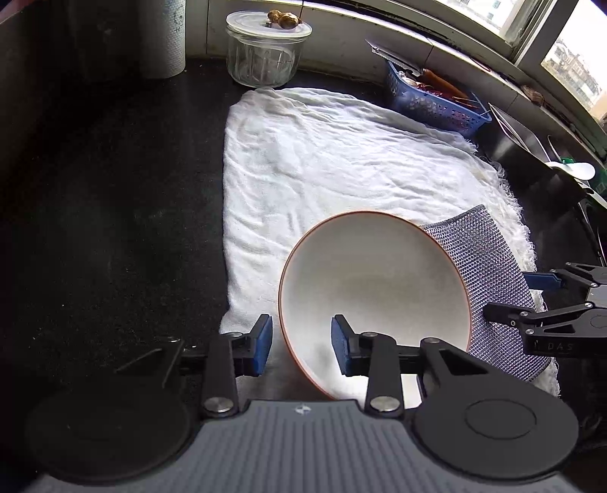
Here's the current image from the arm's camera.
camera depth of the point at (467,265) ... 0.225 metres.
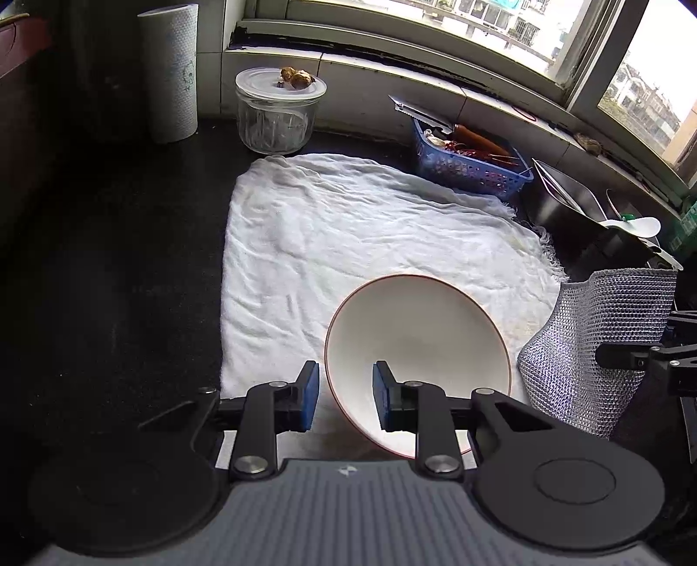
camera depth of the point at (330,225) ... 0.299 metres.
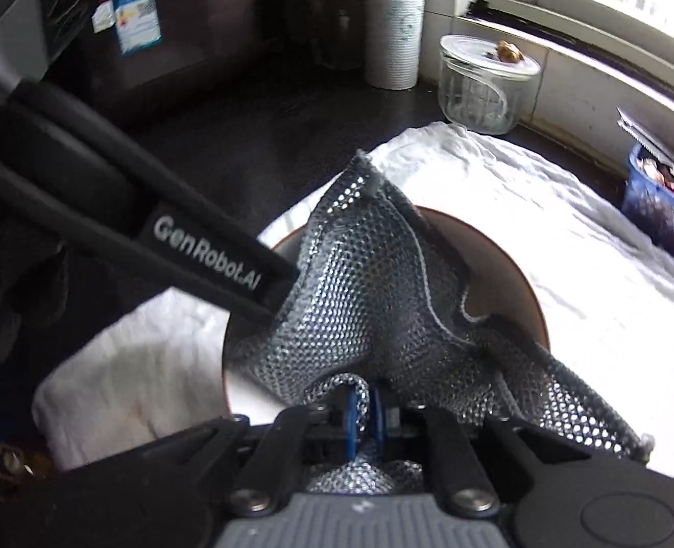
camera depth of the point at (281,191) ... 0.292 metres.
